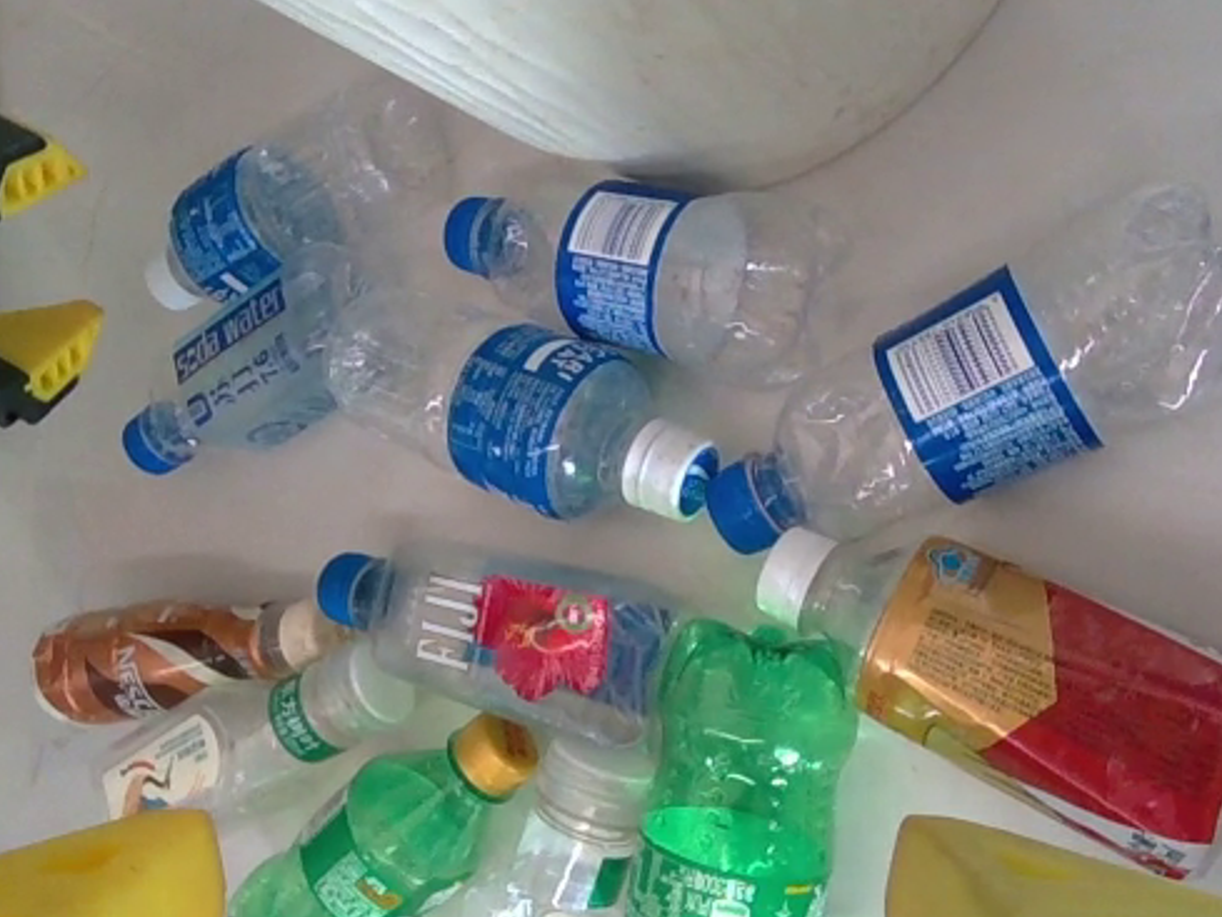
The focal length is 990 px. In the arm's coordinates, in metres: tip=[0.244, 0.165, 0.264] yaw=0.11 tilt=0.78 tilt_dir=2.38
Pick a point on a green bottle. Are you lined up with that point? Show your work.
Green bottle: pixel (760, 723)
Spot straight below the gripper: (952, 705)
Error right in the image ≈ -0.057 m
Error up in the image ≈ -0.009 m
Image right, in the arm's axes = (cos(yaw), sin(yaw)) = (cos(0.11), sin(0.11)) = (0.994, 0.110)
Image up, in the arm's axes = (-sin(yaw), cos(yaw)) = (-0.110, 0.994)
Move = error right × image right + error up × image up = -0.057 × (0.994, 0.110) + (-0.009) × (-0.110, 0.994) = (-0.056, -0.015) m
Target = tip + move = (0.244, 0.165) + (-0.056, -0.015) = (0.188, 0.150) m
Length of the move = √((-0.056)² + (-0.015)²) = 0.058 m
Lined up (within 0.02 m)? 0.058 ≥ 0.02, so no
